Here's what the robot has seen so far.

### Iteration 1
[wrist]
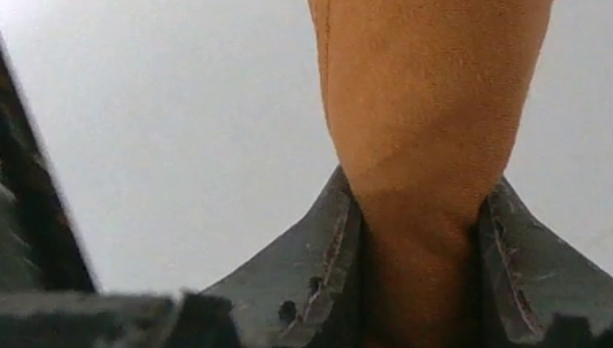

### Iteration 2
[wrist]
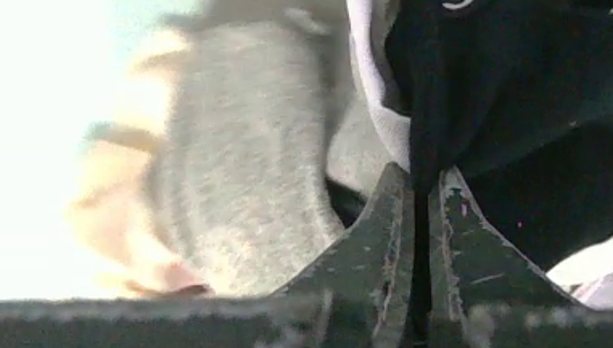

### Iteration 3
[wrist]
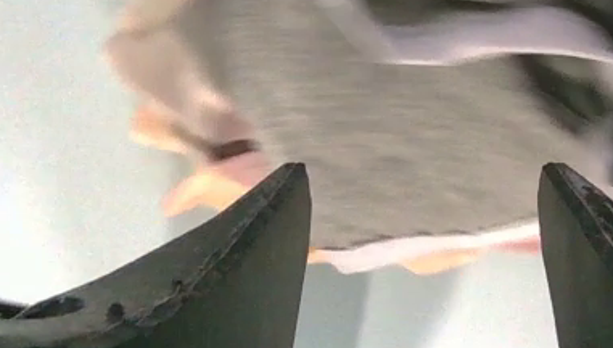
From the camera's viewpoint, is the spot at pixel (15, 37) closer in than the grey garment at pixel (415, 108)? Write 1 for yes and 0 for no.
0
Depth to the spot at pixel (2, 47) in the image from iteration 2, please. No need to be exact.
34 centimeters
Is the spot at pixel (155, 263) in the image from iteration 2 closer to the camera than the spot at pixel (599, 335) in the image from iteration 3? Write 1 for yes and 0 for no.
0
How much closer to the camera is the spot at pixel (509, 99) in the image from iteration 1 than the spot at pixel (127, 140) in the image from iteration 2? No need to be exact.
24 centimeters
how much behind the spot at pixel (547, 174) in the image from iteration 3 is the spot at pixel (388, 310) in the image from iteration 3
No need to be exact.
22 centimeters
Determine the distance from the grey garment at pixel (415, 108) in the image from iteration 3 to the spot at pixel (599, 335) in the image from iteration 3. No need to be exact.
14 centimeters
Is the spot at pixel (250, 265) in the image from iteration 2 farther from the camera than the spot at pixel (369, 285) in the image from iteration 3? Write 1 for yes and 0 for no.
0
